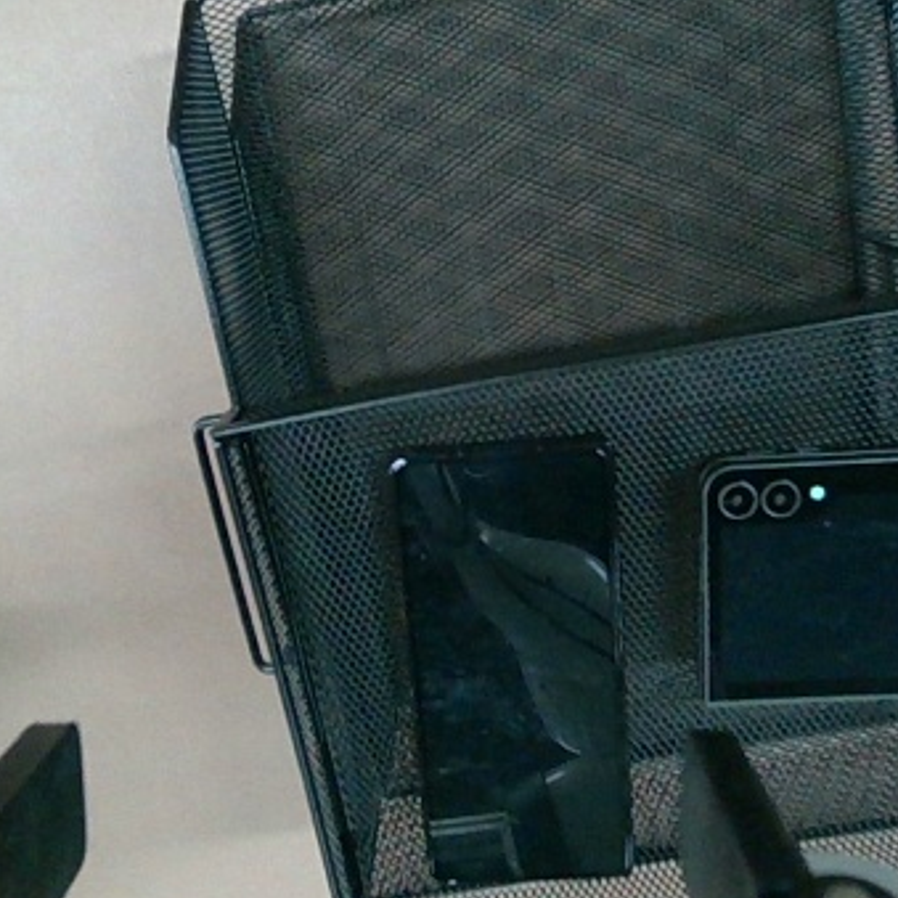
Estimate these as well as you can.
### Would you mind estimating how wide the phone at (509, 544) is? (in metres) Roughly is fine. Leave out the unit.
0.07

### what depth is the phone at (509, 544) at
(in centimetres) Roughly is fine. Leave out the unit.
32

